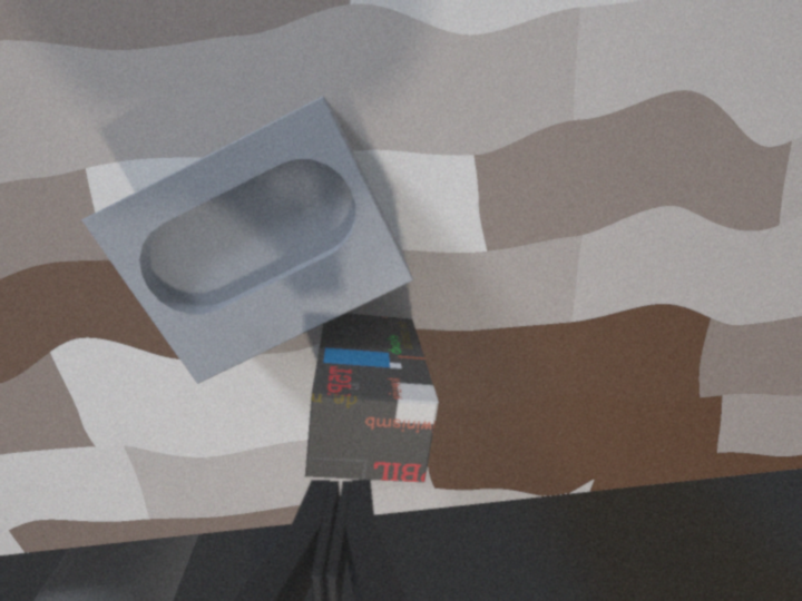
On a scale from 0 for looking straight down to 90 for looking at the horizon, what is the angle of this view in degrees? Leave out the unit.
19
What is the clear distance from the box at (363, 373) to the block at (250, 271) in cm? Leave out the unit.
1.0
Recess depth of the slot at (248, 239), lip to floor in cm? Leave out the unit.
1.0
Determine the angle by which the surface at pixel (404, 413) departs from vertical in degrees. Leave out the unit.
90
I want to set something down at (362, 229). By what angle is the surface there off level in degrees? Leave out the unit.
0
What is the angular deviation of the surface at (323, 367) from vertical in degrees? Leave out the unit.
0
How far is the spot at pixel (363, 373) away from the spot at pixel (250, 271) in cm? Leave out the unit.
6.0
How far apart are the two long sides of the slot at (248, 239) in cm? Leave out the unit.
3.6
